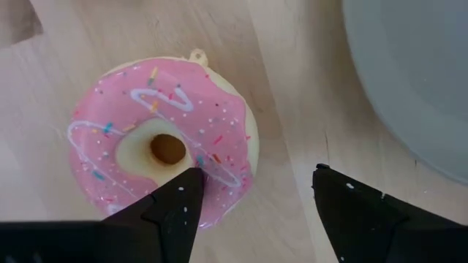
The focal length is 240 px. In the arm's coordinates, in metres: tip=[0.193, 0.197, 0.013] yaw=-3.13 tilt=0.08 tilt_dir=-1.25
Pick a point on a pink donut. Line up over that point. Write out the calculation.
Pink donut: at (164, 88)
Spot straight below the gripper: (256, 159)
Gap right in the picture ~ -0.037 m
Gap up in the picture ~ 0.039 m
Picture right, in the arm's axes = (cos(yaw), sin(yaw)) = (cos(-3.13), sin(-3.13)) = (-1.000, -0.012)
Picture up, in the arm's axes = (-sin(yaw), cos(yaw)) = (0.012, -1.000)
Move = gap right * picture right + gap up * picture up = -0.037 * (-1.000, -0.012) + 0.039 * (0.012, -1.000) = (0.037, -0.039) m
Goal = tip + move = (0.193, 0.197) + (0.037, -0.039) = (0.230, 0.158) m
Distance to move = sqrt(0.037**2 + (-0.039)**2) = 0.054 m
Lined up already (within 0.02 m)? 0.054 >= 0.02, so no
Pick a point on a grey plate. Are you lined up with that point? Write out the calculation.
Grey plate: at (408, 33)
Spot straight below the gripper: (256, 159)
Gap right in the picture ~ 0.063 m
Gap up in the picture ~ 0.061 m
Picture right, in the arm's axes = (cos(yaw), sin(yaw)) = (cos(-3.13), sin(-3.13)) = (-1.000, -0.012)
Picture up, in the arm's axes = (-sin(yaw), cos(yaw)) = (0.012, -1.000)
Move = gap right * picture right + gap up * picture up = 0.063 * (-1.000, -0.012) + 0.061 * (0.012, -1.000) = (-0.062, -0.062) m
Goal = tip + move = (0.193, 0.197) + (-0.062, -0.062) = (0.131, 0.135) m
Distance to move = sqrt((-0.062)**2 + (-0.062)**2) = 0.088 m
Lined up (within 0.02 m)? 0.088 >= 0.02, so no
